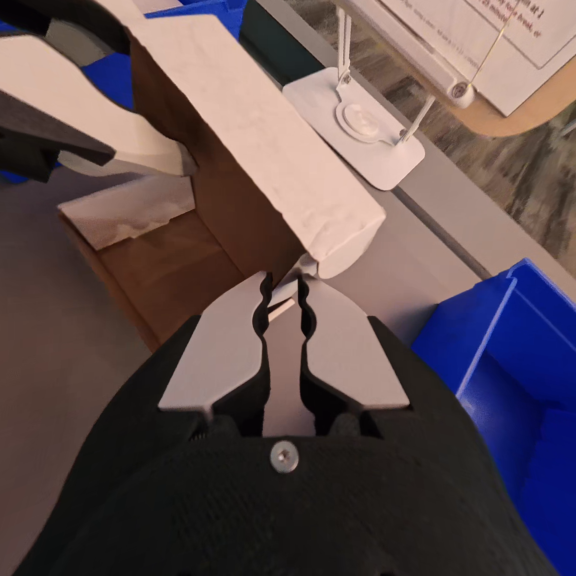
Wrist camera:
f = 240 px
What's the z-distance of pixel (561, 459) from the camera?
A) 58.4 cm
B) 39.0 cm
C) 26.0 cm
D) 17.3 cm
C)
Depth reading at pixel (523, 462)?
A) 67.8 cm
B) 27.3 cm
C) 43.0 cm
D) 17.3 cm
B)
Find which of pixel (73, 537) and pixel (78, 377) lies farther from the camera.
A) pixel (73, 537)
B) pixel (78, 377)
B)
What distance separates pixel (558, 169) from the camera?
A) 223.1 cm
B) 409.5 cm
A)
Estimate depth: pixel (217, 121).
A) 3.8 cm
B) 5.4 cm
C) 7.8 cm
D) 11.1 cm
D)
